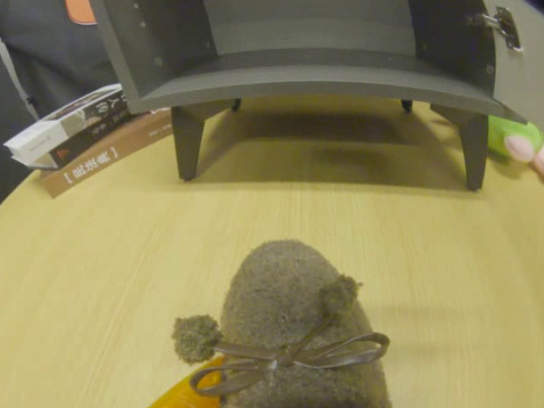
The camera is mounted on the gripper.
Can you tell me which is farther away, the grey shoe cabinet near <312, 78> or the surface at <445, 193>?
the surface at <445, 193>
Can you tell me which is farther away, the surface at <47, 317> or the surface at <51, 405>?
the surface at <47, 317>
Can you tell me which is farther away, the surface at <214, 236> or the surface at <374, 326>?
the surface at <214, 236>
